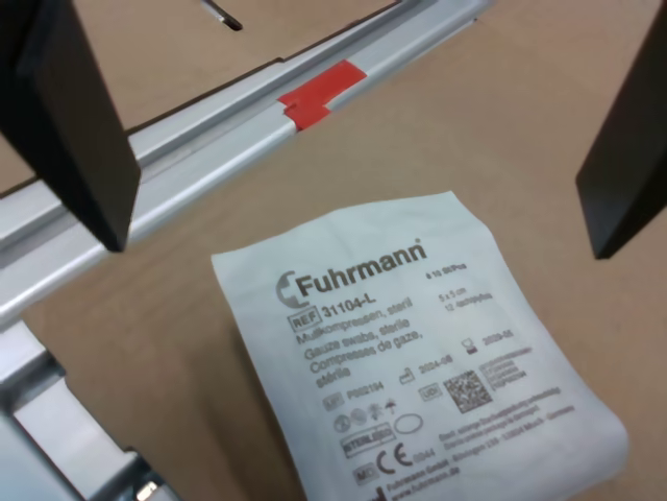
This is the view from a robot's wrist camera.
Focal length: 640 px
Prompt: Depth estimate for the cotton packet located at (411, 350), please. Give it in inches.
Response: Looks like 6.1 inches.

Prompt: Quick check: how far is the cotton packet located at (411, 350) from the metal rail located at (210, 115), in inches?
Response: They're about 5.0 inches apart.

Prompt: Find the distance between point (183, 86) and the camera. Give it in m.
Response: I'd say 0.240 meters.

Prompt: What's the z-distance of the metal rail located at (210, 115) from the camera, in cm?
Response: Close to 23.5 centimeters.

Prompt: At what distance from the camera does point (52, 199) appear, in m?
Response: I'd estimate 0.204 meters.

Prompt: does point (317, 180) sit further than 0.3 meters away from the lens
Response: No.

